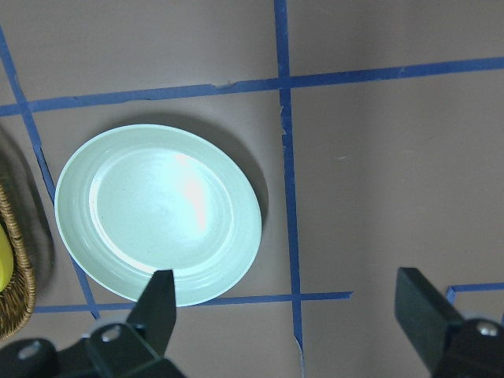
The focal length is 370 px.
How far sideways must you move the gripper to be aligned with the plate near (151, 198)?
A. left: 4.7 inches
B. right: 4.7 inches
A
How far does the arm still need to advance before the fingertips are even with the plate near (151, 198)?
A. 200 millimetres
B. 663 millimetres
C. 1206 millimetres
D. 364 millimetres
A
